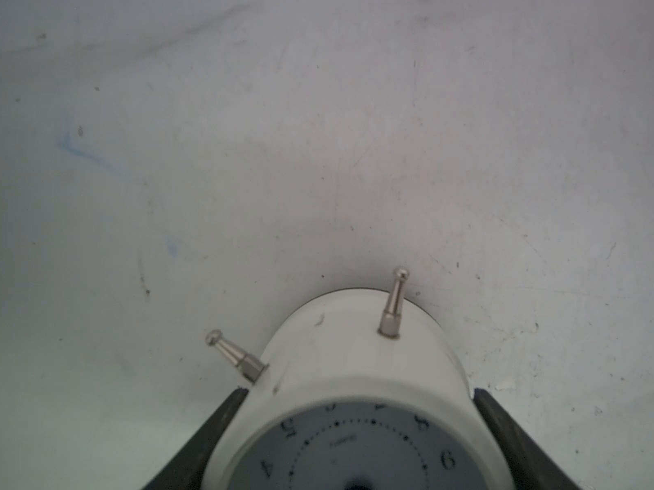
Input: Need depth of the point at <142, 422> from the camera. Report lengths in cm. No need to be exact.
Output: around 12 cm
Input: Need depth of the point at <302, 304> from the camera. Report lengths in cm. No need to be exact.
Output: around 11 cm
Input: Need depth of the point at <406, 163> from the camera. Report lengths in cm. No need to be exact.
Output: around 11 cm
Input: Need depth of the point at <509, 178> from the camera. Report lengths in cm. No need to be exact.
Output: around 11 cm
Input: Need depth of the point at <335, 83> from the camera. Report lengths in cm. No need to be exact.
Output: around 11 cm
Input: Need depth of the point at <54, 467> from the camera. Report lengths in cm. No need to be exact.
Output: around 12 cm
